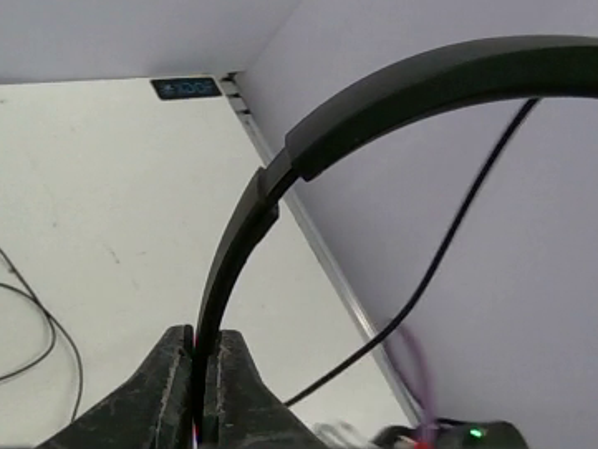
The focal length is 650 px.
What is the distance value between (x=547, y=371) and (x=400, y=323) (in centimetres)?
19.2

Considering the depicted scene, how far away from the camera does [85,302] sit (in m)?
0.625

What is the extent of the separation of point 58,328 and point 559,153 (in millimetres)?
541

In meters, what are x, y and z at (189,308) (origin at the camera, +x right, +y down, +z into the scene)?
(-0.119, 0.092, 0.697)

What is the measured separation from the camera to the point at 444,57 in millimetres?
112

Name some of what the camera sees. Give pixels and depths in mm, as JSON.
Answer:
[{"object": "headband", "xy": [259, 197], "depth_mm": 115}]

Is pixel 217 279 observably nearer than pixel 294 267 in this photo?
Yes

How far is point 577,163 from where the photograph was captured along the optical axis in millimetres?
706

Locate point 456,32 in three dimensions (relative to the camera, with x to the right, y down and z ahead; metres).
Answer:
(0.173, -0.213, 0.762)

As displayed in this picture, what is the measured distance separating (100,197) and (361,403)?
15.29 inches

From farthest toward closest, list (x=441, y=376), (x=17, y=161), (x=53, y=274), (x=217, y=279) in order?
1. (x=441, y=376)
2. (x=17, y=161)
3. (x=53, y=274)
4. (x=217, y=279)

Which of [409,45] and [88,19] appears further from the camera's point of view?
[409,45]

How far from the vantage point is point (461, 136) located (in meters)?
0.781

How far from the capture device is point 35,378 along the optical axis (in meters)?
0.556

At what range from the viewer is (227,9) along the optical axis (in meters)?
0.813

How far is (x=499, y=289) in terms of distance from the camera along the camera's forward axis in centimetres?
78.3

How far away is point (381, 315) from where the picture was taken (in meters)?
0.896

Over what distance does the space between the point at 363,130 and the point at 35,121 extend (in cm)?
66.7
